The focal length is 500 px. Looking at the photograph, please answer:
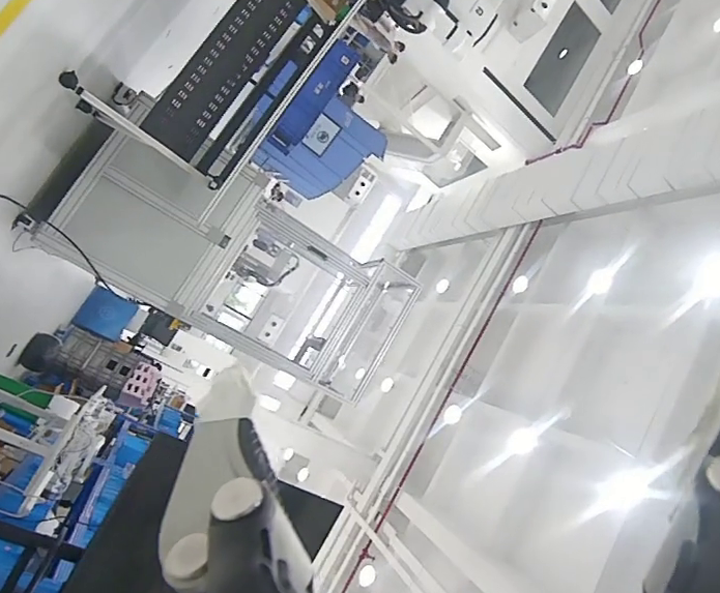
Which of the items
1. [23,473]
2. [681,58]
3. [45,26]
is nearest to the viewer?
[45,26]

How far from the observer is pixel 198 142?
110.44 inches

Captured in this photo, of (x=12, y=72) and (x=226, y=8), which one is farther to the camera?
(x=226, y=8)

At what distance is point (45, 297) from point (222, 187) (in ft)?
6.612

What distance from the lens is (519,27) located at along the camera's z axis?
6.031 m

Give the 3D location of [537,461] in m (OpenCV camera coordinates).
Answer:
(1.459, 1.349, 3.770)

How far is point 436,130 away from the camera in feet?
21.620

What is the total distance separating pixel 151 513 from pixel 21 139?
5.495 ft

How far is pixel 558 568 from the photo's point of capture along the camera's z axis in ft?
10.113

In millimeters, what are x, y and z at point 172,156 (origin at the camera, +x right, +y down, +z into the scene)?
(-917, -698, 2760)

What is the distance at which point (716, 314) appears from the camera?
308.0 cm

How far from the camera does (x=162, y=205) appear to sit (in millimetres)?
3205

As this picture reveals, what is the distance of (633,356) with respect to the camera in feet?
11.475

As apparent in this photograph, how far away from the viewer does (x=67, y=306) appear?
4982 mm

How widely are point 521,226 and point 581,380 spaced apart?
2226mm

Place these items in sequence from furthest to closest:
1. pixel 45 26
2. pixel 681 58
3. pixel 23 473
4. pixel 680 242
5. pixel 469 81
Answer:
pixel 469 81, pixel 681 58, pixel 680 242, pixel 23 473, pixel 45 26

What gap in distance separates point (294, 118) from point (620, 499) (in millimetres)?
3099

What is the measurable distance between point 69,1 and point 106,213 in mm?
1316

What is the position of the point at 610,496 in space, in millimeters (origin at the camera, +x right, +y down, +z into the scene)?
(1719, 1371, 3019)

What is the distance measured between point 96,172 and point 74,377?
2951 mm

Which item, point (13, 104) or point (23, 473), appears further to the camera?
point (23, 473)

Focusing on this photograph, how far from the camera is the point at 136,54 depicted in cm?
294.7

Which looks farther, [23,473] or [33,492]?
[23,473]
